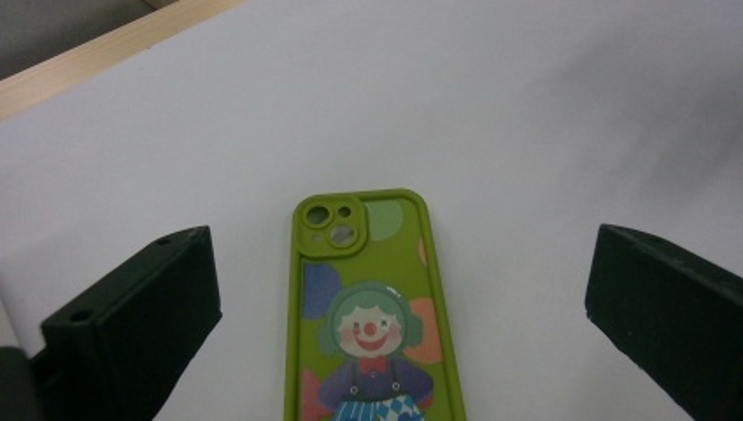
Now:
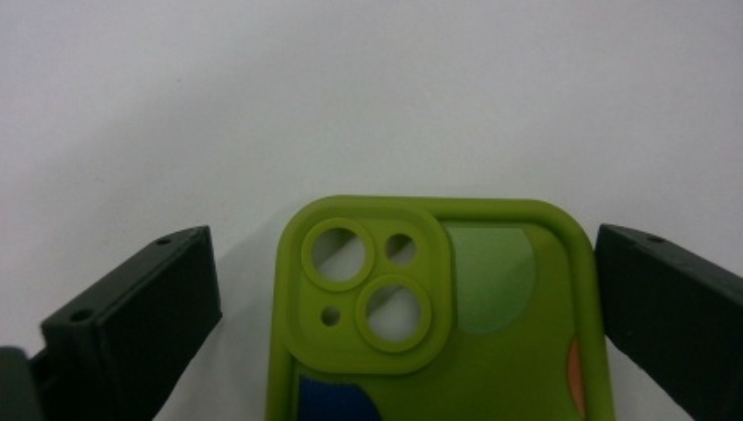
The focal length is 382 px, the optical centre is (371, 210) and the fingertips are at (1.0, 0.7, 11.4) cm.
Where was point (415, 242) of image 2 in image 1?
[350, 209]
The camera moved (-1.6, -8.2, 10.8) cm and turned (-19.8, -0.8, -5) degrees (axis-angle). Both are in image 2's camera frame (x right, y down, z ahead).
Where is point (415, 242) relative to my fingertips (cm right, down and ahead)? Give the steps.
Same point in image 1: (350, 209)
Lens distortion: small
Corrected for the turn = (350, 209) rotated by (19.8, 0.8, 5) degrees = (360, 70)
Shift in y = 70 - 242 = -172 px
Pixels from centre = 70 - 210 = -140 px
Depth = (focal length * move down - pixels from centre * move ahead) / shift = (382 * (-8.2) - (-140) * 10.8) / (-172) = (-3132.4 - (-1512)) / (-172) = -1620.4 / (-172) = 9.4 cm
Right of the camera = (x - centre x) * depth / focal length = (415 - 371) * 9.4 / 382 = 1.1 cm
Down from the camera = (y - centre y) * depth / focal length = (242 - 210) * 9.4 / 382 = 0.8 cm
From the fingertips = (right, down, depth) - fingertips = (1.1, 0.8, 9.4) - (1.0, 0.7, 11.4) = (0.1, 0.1, -2.0) cm
If I closed now, would that point be between the fingertips? yes
